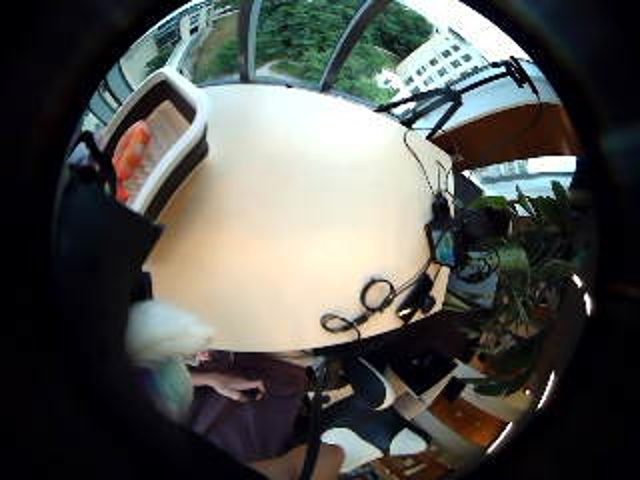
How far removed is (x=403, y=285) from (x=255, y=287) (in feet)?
1.26

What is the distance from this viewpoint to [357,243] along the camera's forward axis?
322 mm

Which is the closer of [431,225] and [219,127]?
[219,127]

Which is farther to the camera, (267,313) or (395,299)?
(395,299)

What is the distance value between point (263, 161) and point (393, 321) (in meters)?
0.52

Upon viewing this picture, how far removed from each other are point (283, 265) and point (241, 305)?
0.357 ft

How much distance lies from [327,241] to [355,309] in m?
0.18

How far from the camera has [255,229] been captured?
0.786ft

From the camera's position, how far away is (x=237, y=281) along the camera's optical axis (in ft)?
0.75

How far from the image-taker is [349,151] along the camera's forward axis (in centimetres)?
30.3

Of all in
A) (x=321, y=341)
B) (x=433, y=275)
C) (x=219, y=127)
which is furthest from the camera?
(x=433, y=275)

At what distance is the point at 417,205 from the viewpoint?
1.313 feet

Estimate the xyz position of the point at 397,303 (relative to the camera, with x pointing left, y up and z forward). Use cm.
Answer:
(-20.9, -20.8, 38.6)

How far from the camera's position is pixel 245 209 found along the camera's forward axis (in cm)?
23.1

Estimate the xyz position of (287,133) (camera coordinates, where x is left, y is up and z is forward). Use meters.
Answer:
(0.072, 0.186, 0.250)

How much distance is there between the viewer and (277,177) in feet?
0.82

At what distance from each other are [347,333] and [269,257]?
0.26 metres

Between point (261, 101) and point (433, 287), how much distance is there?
0.71 m

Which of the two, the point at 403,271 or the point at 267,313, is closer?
the point at 267,313

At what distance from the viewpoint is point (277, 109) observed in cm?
23.7

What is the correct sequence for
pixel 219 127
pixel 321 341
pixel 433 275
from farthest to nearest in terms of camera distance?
pixel 433 275 → pixel 321 341 → pixel 219 127

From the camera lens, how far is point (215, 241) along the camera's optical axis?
212mm

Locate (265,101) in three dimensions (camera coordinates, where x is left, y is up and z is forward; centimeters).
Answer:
(11.9, 25.9, 22.5)
